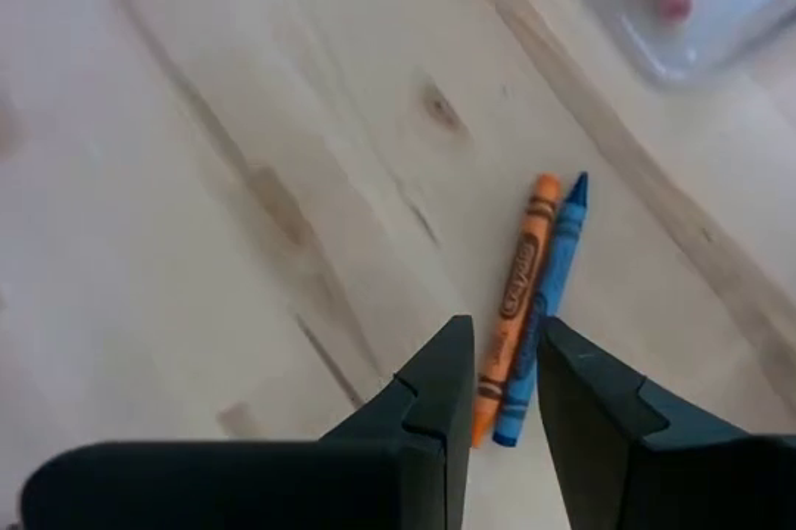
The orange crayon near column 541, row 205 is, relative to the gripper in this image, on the right.
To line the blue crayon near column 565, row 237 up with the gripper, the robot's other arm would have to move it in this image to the left.
